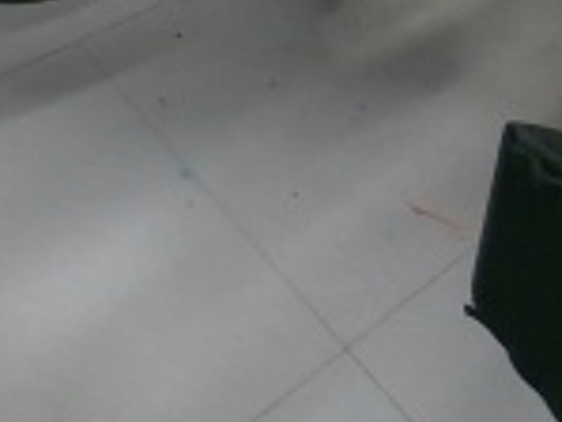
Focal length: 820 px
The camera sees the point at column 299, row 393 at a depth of 0.16 meters.
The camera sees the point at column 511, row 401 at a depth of 0.17 meters.
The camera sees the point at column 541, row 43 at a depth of 0.24 meters.
